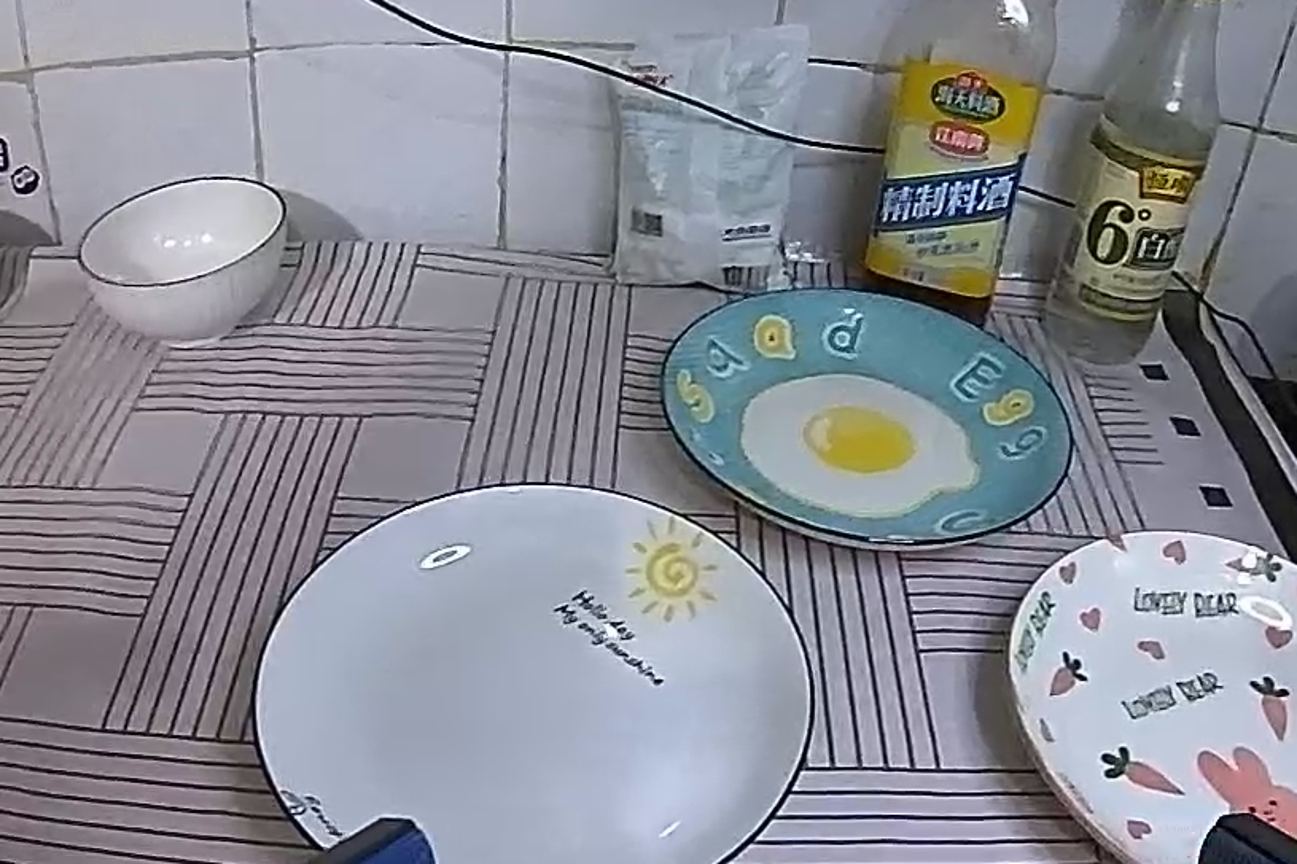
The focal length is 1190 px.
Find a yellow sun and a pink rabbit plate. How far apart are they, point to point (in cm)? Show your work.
Yellow sun: at (667, 581), depth ≈ 47.5 cm
Pink rabbit plate: at (1189, 681), depth ≈ 48.9 cm
Offset in the image plane ≈ 22.3 cm
Depth offset = 48.9 - 47.5 = 1.4 cm
Distance = √(offset in the image plane² + depth offset²) = √(22.3² + 1.4²) = 22.3 cm
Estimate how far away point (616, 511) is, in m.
0.483
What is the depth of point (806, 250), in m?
0.704
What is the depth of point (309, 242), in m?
0.654
